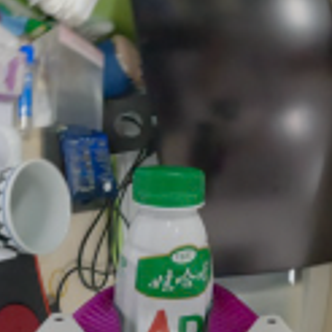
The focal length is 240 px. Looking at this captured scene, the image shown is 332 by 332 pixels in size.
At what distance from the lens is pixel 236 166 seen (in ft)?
1.08

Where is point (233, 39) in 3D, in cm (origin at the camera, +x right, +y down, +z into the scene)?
(9.4, -18.1, 28.8)

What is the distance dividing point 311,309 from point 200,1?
24.67 inches

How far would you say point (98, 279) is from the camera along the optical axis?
39.7cm

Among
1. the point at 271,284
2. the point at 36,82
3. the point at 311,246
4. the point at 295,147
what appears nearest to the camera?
the point at 36,82

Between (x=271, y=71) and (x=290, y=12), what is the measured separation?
0.376ft

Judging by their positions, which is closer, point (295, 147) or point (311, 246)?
point (295, 147)

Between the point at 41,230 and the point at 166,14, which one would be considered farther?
the point at 166,14

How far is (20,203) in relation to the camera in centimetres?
20.8

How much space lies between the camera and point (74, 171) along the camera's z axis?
0.34 m

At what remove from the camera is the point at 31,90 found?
26.5 cm

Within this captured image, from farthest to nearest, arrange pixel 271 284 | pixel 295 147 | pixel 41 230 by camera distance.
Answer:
pixel 271 284
pixel 295 147
pixel 41 230

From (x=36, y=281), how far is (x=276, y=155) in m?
0.38

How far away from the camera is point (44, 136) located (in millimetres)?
311

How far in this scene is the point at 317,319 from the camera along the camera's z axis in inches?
14.26

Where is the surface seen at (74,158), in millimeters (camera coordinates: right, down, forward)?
(-142, -15, 348)

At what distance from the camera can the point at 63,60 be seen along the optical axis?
0.29 meters

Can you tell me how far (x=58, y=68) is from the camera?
278 millimetres

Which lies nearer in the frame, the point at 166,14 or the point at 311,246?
the point at 166,14

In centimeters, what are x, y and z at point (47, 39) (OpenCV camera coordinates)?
(-17.3, -19.3, 27.9)

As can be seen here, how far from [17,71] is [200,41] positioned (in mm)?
246

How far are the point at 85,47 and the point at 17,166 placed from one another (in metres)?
0.26

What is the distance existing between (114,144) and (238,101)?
243mm
